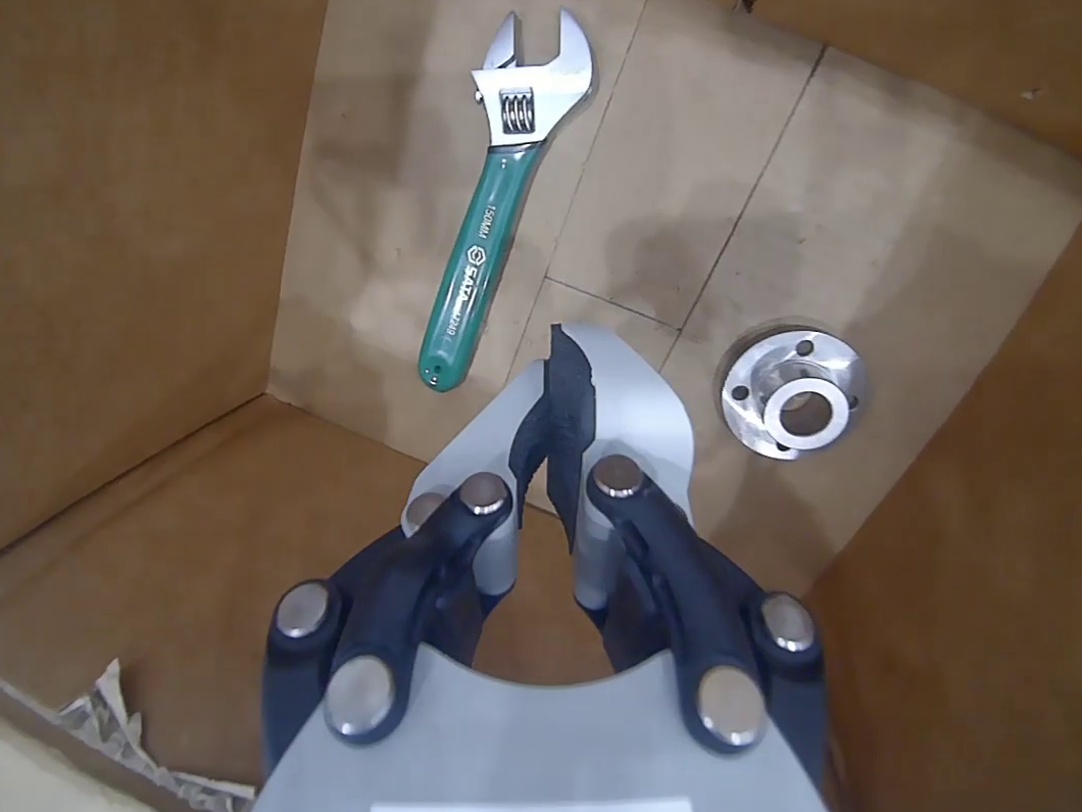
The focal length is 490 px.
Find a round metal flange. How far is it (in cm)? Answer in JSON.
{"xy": [794, 391], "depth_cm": 17.9}
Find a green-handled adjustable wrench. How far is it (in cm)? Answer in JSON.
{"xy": [527, 102], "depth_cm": 17.5}
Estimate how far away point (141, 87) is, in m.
0.130
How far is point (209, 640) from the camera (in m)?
0.141
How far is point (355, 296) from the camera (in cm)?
21.9
